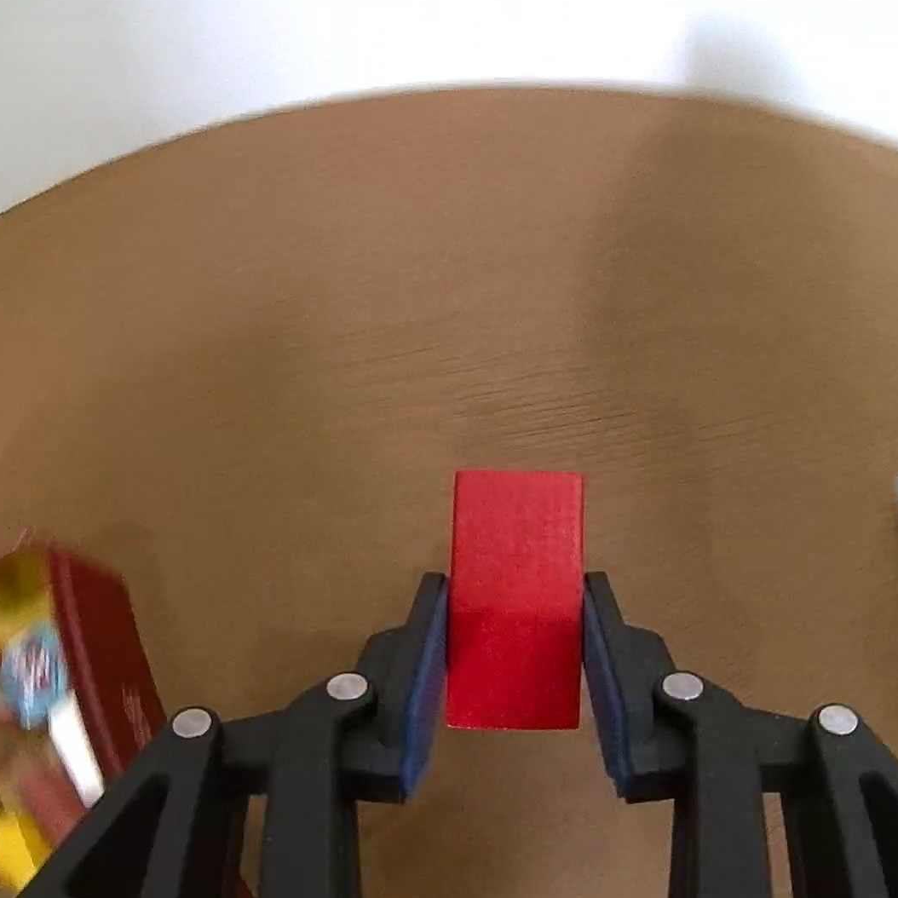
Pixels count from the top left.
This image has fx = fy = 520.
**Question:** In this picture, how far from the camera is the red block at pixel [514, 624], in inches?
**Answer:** 4.3 inches or so.

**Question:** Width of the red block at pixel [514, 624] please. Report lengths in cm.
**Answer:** My estimate is 2.9 centimeters.

